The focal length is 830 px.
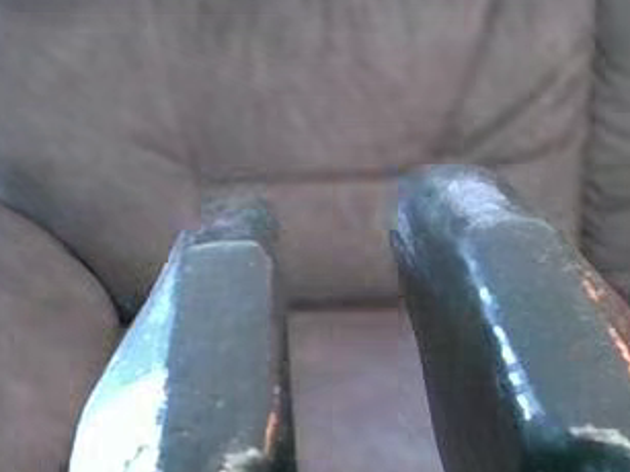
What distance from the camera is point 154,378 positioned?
0.062 m

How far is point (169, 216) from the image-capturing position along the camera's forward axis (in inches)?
28.91

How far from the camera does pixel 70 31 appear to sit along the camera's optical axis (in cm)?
71.9

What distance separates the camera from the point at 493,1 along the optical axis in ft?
2.507

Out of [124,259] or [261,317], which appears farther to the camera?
[124,259]

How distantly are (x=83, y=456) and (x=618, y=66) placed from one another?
2.622 ft

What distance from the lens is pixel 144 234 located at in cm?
73.4

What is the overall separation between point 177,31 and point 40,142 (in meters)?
0.156

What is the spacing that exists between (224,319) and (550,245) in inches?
1.16

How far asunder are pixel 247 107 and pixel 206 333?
68.0 cm

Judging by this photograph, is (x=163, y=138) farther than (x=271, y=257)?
Yes

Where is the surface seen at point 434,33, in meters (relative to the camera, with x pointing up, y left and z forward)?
(0.183, -0.106, 0.753)

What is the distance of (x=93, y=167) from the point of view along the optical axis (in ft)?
2.367

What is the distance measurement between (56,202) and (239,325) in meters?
0.697

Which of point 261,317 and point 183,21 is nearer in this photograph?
point 261,317

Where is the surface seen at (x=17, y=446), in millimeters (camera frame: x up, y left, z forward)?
(-137, 194, 522)

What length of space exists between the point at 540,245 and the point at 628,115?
30.29 inches

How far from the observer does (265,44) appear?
0.733 m

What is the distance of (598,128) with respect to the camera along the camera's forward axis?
79.0cm

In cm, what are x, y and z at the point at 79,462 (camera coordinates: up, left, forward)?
(-1.7, 1.8, 6.1)

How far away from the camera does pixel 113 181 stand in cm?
72.4
